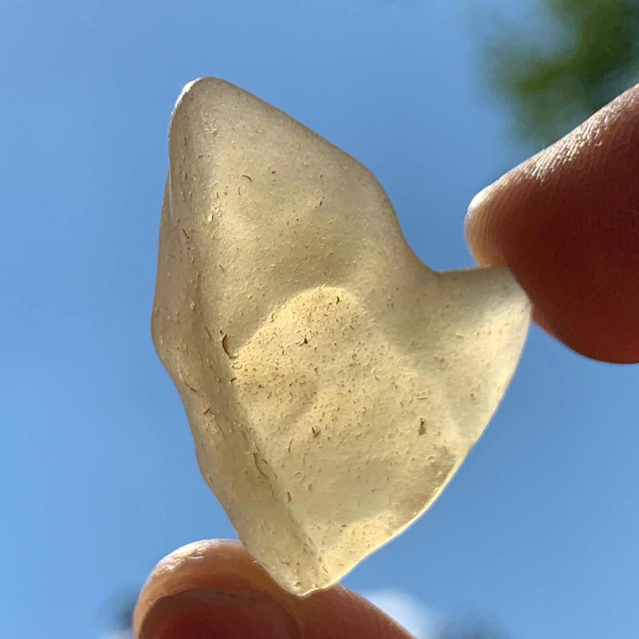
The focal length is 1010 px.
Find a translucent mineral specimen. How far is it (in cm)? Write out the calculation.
Location: (314, 339)
Endpoints: (210, 78), (386, 539)
Apparent size = √((386 - 210)² + (539 - 78)²) = 493 px
Actual size ≈ 4.5 cm
Distance = focal length · actual size / apparent size = 1010 · 4.5 / 493 = 9.2 cm
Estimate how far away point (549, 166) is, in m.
0.10
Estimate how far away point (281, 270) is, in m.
0.09
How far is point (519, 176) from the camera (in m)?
0.10
